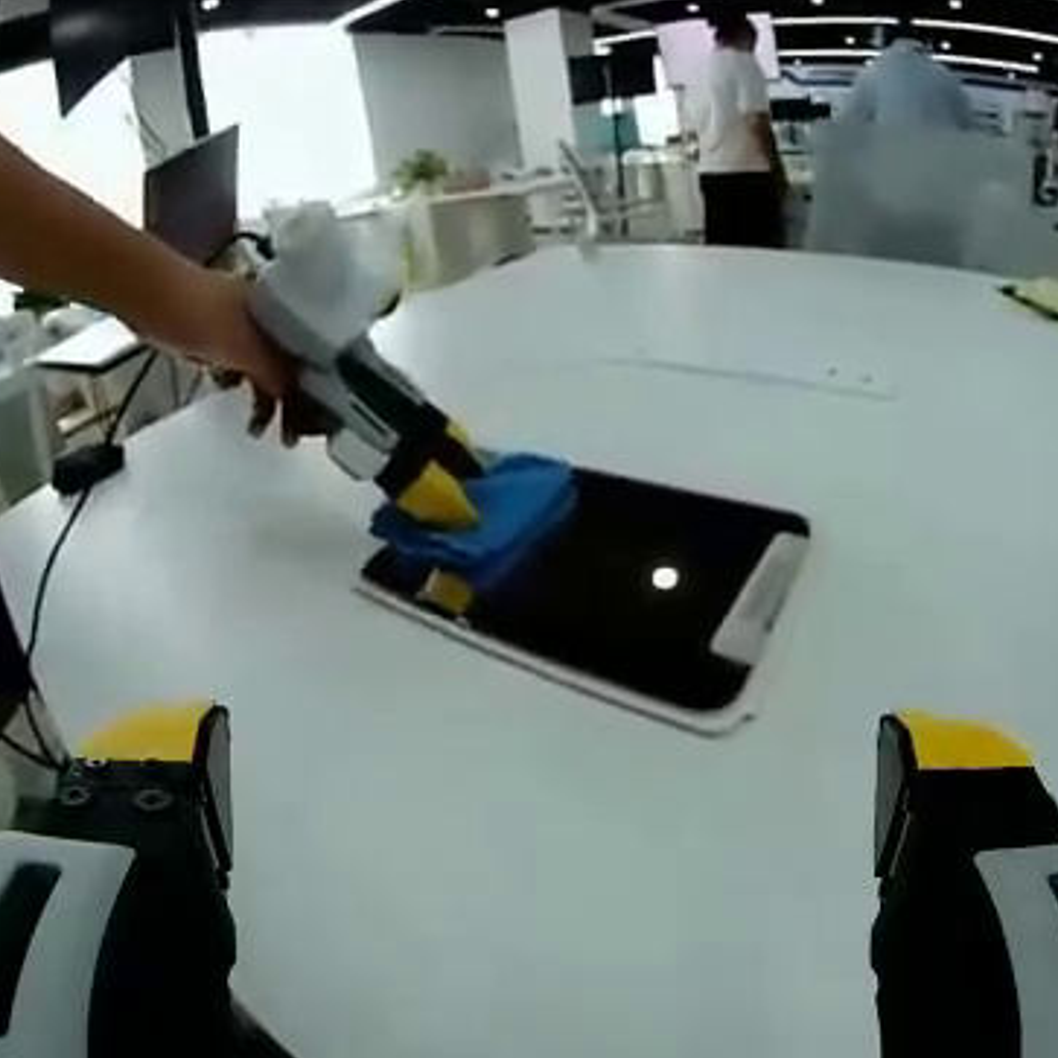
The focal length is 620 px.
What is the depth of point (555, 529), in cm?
36.9
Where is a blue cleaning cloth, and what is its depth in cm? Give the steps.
Pixel: (526, 494)
Edges: (411, 559), (570, 480)
Size in pixels = √((570 − 411)² + (559 − 480)²) = 178 px
Physical size ≈ 11.1 cm
Distance = focal length × physical size ÷ size in pixels = 620 × 11.1 ÷ 178 = 38.7 cm
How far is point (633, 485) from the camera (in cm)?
40.0
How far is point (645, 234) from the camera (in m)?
3.948
